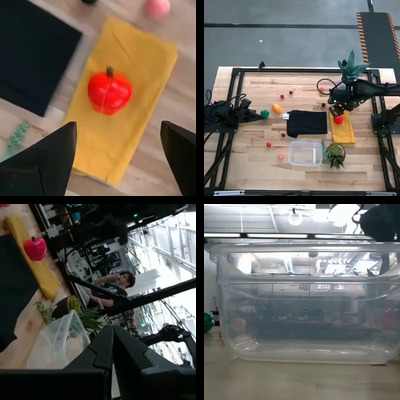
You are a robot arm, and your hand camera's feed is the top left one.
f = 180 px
[request] Range to the large red fruit at [109, 91]? Round it. Write numbers in words.
[reply] twenty-two centimetres
